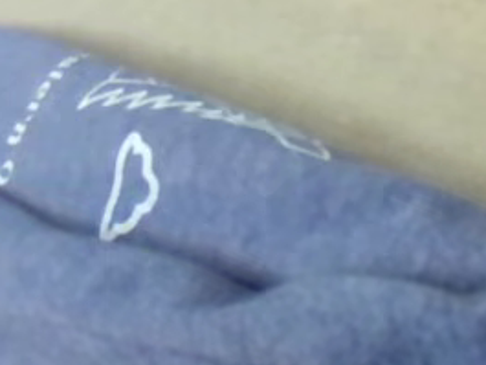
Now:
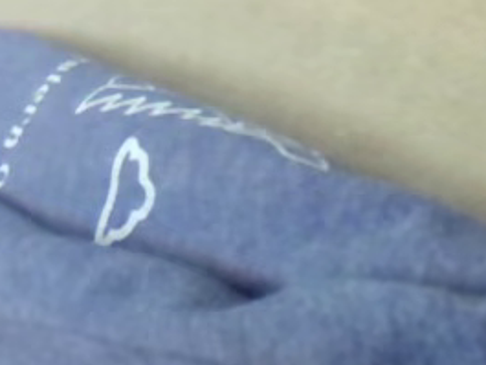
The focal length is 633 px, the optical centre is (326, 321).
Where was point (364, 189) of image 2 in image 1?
[367, 173]
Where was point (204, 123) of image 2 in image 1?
[206, 116]
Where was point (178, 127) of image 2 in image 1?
[180, 120]
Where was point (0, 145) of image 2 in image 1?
[4, 143]
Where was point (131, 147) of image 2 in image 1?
[134, 142]
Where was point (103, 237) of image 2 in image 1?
[108, 231]
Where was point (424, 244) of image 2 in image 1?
[425, 232]
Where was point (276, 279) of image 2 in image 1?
[279, 271]
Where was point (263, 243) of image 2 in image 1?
[267, 234]
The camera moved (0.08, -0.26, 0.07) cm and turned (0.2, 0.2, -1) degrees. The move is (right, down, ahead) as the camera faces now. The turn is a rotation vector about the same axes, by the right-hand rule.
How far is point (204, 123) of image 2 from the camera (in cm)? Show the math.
Match in image 1: (206, 116)
Lens distortion: too large to triangulate
Estimated depth ≈ 11.8 cm
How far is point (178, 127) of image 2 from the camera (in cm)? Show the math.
Match in image 1: (180, 120)
Lens distortion: too large to triangulate
Estimated depth ≈ 12.1 cm
